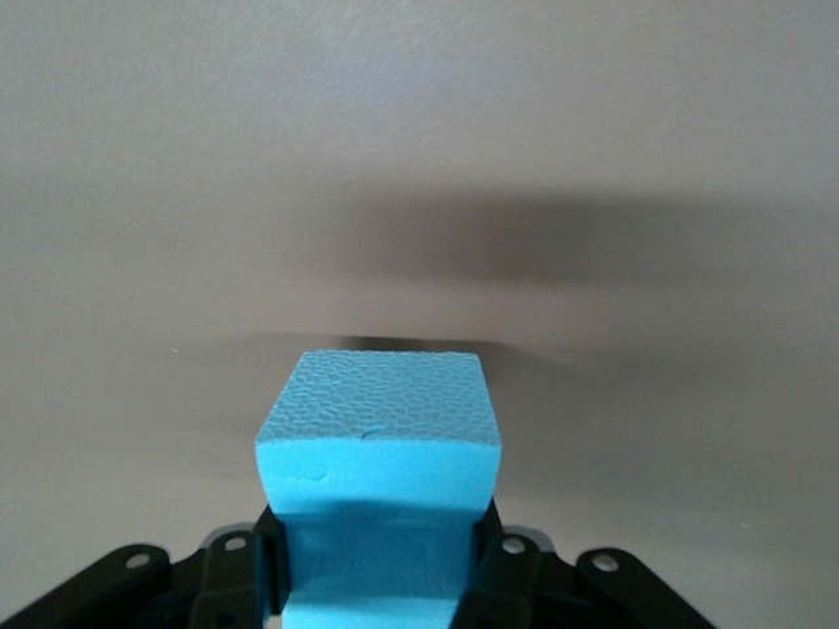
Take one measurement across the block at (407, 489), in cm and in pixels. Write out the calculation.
Real span ≈ 5.6 cm
Endpoints: (265, 489), (493, 489)
Apparent span = 493 - 265 = 228 px
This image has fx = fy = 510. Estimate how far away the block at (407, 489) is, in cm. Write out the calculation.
Depth = focal length × real span / apparent span = 510 × 5.6 / 228 = 12.5 cm
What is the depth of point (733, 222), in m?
0.179
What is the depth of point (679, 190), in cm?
17.7
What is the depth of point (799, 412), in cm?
20.4
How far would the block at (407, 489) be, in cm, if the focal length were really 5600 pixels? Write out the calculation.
Depth = focal length × real span / apparent span = 5600 × 5.6 / 228 = 137.5 cm
